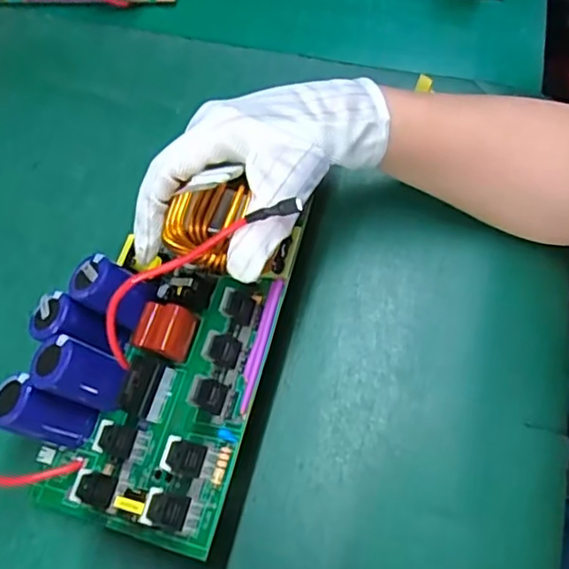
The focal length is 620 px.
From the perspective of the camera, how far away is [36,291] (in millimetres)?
438

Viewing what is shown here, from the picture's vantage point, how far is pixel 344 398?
392 mm

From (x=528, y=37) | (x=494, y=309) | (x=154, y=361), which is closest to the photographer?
(x=154, y=361)

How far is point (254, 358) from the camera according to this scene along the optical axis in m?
0.340

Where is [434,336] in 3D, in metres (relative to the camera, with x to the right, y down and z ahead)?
(0.096, 0.032, 0.399)

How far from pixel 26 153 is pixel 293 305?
9.37 inches

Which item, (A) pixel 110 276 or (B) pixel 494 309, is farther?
(B) pixel 494 309

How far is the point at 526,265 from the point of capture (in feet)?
1.370

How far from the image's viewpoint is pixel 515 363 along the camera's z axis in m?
0.393

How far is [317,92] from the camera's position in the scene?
34.8cm

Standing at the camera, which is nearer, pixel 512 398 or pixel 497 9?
pixel 512 398

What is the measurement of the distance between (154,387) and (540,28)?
0.405 metres

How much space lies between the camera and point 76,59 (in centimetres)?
50.1

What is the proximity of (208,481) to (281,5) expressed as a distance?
39.4 centimetres

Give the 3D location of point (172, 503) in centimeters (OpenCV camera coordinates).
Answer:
(-5.1, 10.1, 31.0)

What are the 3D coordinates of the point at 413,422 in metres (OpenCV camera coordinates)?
(0.078, 0.081, 0.380)

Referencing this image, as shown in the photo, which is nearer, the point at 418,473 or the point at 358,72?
the point at 418,473

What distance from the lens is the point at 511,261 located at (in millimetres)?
418

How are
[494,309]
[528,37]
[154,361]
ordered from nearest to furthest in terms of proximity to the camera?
[154,361]
[494,309]
[528,37]

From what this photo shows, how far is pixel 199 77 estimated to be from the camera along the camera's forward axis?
1.624 feet

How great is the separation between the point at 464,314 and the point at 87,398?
0.769 ft

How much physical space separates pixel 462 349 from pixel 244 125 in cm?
19.8

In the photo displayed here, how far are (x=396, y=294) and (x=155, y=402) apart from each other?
0.163 meters
